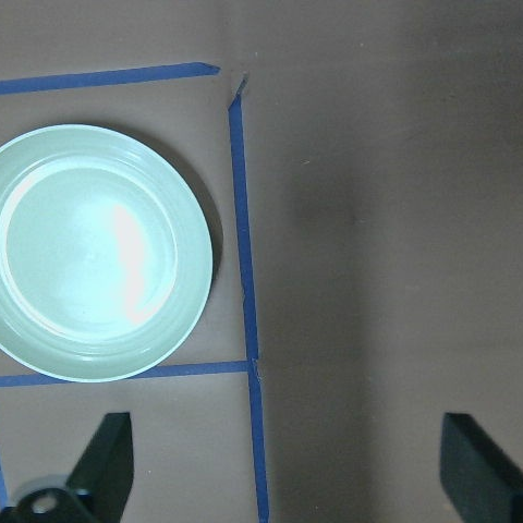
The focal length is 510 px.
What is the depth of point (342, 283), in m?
0.413
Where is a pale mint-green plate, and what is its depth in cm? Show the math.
Position in the image: (82, 245)
Edge pixels: (82, 125), (82, 380)
Apparent size = 380 − 125 = 255 px
True size ≈ 20.0 cm
Distance = focal length × true size / apparent size = 510 × 20.0 / 255 = 40.0 cm
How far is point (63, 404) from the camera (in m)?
0.447
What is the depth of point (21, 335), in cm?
41.3
